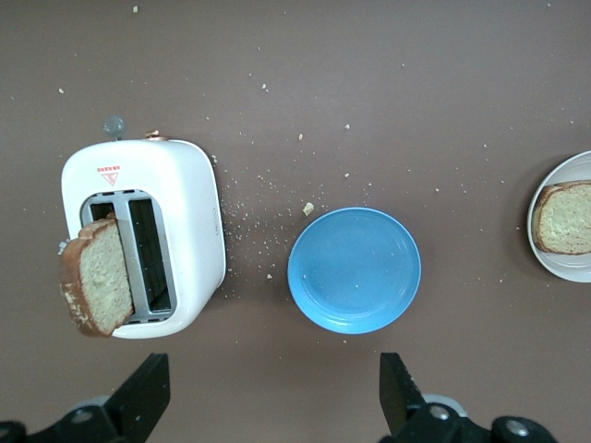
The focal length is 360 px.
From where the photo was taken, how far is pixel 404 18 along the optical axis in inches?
19.03

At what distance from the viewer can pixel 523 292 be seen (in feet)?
1.846

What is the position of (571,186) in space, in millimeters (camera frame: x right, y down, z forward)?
(391, -55, 508)

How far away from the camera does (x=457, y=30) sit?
1.595ft

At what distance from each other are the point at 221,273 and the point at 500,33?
1.679 feet

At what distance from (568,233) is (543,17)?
1.006ft

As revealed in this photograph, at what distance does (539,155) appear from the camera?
1.705 feet

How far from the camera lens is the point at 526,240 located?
0.546 meters

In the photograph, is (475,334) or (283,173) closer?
(283,173)

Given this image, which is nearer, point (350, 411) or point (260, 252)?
point (260, 252)

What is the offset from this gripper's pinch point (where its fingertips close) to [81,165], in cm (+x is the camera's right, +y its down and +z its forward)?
(-21.1, -12.3, 19.9)

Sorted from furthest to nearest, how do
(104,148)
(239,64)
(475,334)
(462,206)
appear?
(475,334), (462,206), (239,64), (104,148)

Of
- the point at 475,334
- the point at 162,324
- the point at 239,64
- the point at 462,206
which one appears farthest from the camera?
the point at 475,334

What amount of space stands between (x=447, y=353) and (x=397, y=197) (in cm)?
27.4

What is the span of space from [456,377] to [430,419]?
579mm

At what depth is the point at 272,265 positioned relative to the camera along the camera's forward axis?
556 mm

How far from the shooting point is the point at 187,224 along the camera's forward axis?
0.390 metres

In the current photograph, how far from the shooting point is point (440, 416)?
0.330 ft

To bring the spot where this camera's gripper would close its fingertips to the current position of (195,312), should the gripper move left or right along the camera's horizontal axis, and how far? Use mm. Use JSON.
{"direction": "left", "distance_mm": 109}

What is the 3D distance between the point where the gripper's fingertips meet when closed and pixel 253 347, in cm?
44.6

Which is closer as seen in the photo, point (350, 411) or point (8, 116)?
point (8, 116)

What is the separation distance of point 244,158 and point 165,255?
20.1 centimetres

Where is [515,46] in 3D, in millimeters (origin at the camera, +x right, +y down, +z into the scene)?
(300, -247, 490)

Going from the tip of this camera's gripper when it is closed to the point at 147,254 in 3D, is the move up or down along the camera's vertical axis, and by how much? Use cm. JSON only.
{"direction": "up", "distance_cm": 2.9}

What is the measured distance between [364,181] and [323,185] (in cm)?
6.0

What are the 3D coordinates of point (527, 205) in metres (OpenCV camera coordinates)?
(0.345, -0.030, 0.534)

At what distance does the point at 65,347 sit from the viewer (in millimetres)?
586
